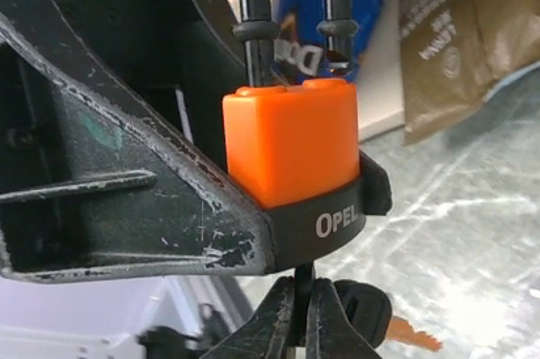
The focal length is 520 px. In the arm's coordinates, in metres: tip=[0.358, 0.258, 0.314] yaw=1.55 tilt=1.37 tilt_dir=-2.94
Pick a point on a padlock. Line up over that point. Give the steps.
Padlock: pixel (290, 135)
Going straight down, the gripper lands at: (305, 287)
Gap right in the image: about 0.029 m, ignoring height (the point only appears left of the landing spot because of the viewpoint)
Gap up in the image: about 0.025 m
Image right, in the arm's axes = (cos(yaw), sin(yaw)) = (cos(1.55), sin(1.55)) = (0.021, 1.000)
Image up, in the arm's axes = (-sin(yaw), cos(yaw)) = (-1.000, 0.021)
Move = gap right * image right + gap up * image up = 0.029 * (0.021, 1.000) + 0.025 * (-1.000, 0.021) = (-0.024, 0.030) m
New position = tip + move = (0.358, 0.258) + (-0.024, 0.030) = (0.334, 0.288) m
Distance to move = sqrt((-0.024)^2 + 0.030^2) = 0.038 m
Lined up before moving (within 0.02 m)? 0.038 >= 0.02, so no
